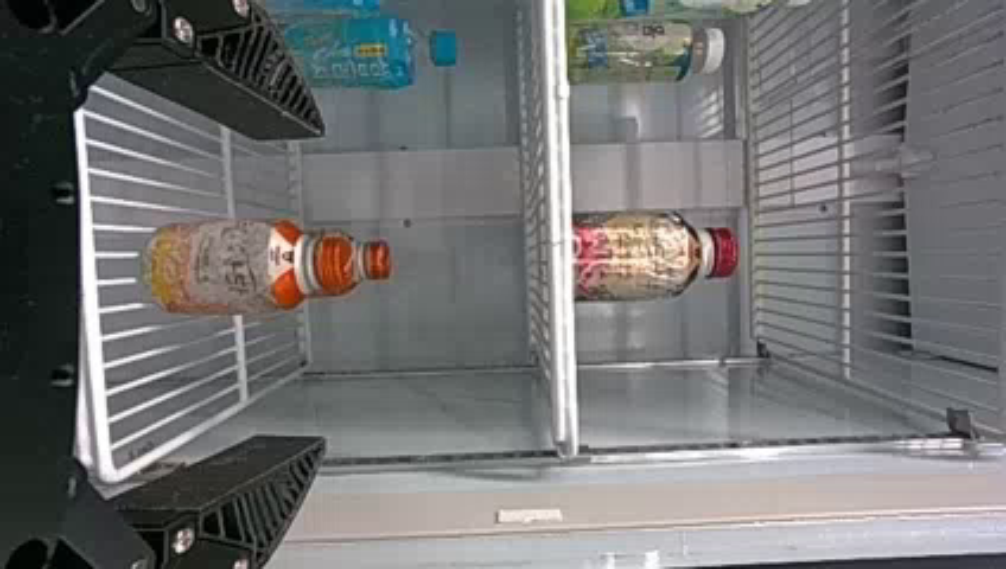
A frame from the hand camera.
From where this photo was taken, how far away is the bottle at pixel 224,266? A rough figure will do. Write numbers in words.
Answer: Thirteen inches
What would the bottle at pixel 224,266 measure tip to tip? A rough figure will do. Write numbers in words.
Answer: Eight inches
